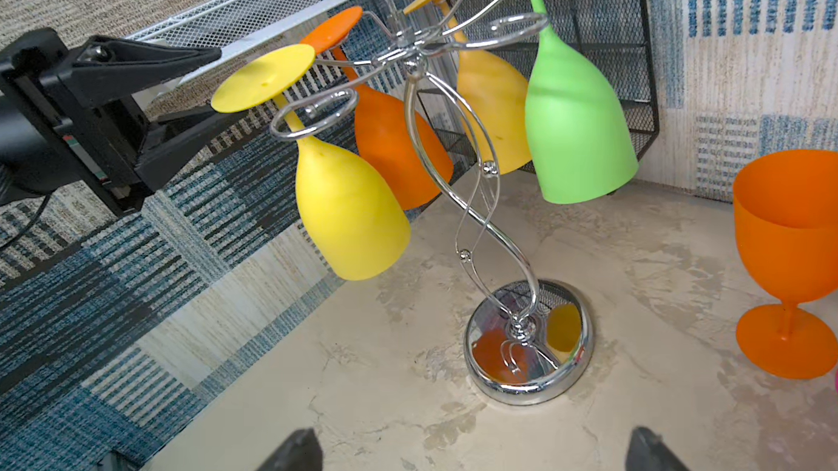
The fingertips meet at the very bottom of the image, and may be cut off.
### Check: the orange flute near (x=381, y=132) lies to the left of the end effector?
Yes.

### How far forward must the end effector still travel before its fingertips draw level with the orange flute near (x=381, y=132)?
About 31.4 centimeters, forward only.

